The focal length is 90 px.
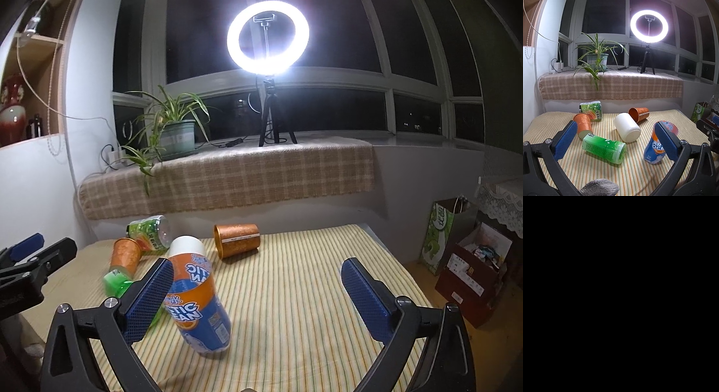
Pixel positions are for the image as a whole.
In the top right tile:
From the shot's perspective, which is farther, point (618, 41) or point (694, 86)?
point (618, 41)

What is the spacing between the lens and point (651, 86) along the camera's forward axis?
0.498 m

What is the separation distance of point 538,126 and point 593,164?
12.22 inches

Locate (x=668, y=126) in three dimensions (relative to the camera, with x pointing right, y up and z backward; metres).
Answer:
(0.113, -0.069, -0.194)

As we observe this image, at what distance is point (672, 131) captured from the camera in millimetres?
180

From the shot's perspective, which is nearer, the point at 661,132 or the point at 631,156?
the point at 661,132

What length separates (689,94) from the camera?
0.587m

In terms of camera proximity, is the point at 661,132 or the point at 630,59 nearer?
the point at 661,132

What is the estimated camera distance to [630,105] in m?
0.520

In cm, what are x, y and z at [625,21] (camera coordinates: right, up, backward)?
(7.9, 100.8, -91.8)

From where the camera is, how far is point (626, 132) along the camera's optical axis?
27.2 centimetres

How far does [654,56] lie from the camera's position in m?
1.202

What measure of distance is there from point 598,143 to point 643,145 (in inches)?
6.32

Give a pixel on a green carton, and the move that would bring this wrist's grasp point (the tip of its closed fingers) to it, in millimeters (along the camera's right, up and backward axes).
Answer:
(591, 110), offset (-112, -20, -234)

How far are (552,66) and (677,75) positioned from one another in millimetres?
1673

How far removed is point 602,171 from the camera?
0.604 ft

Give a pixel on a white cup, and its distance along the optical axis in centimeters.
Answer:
[626, 127], 28.1 centimeters

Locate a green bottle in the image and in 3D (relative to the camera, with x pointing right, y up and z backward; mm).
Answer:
(604, 148), at (-40, -127, -205)

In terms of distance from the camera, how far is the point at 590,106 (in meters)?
0.370

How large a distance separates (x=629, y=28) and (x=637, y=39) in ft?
0.625
